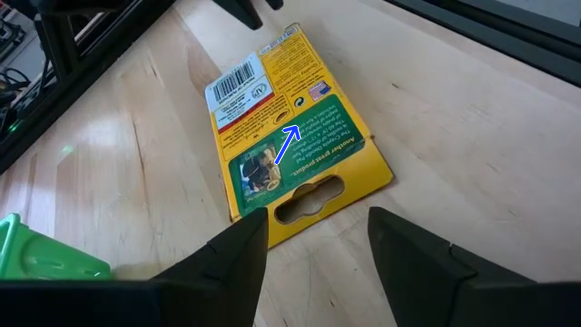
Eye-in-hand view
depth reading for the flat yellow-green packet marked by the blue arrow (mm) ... 141
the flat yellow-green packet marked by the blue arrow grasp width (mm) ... 72
